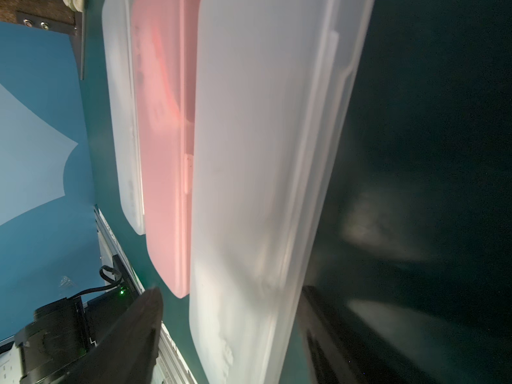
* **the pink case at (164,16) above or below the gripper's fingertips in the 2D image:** above
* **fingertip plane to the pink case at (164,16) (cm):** 9.3
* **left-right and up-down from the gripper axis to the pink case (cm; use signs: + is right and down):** (-4.1, -11.0)
